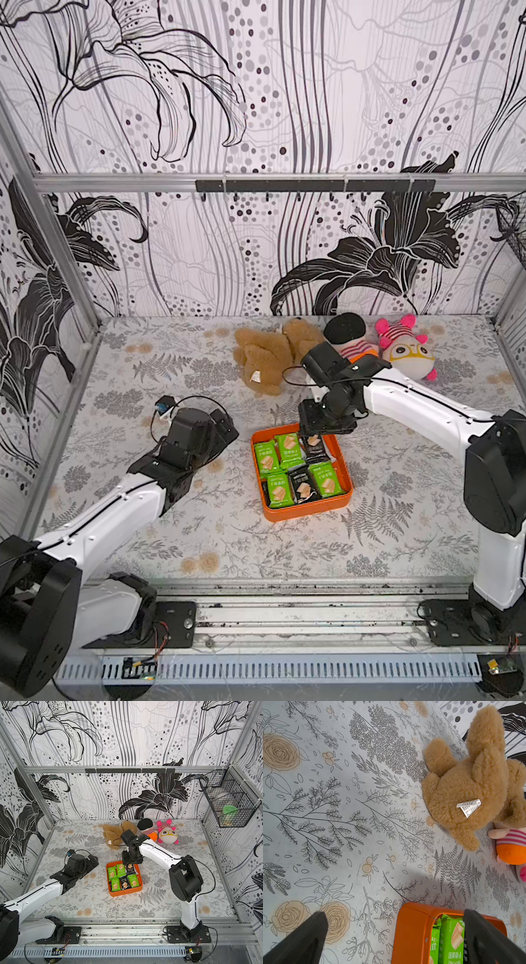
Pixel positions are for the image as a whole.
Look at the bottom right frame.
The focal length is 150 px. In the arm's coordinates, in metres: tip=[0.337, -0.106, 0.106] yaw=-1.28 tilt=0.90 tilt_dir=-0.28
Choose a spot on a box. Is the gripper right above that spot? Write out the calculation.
Box: at (411, 929)
Going straight down, the gripper lands at: (345, 897)
Gap right in the picture ≈ 0.075 m
Gap up in the picture ≈ -0.037 m
Picture right, in the arm's axes = (cos(yaw), sin(yaw)) = (cos(-1.28), sin(-1.28)) = (0.287, -0.958)
Picture up, in the arm's axes = (-sin(yaw), cos(yaw)) = (0.958, 0.287)
Move = gap right × picture right + gap up × picture up = 0.075 × (0.287, -0.958) + (-0.037) × (0.958, 0.287) = (-0.014, -0.082) m
Goal = tip + move = (0.337, -0.106) + (-0.014, -0.082) = (0.323, -0.188) m
Distance to move = √((-0.014)² + (-0.082)²) = 0.083 m
Lined up (within 0.02 m)? 0.083 ≥ 0.02, so no
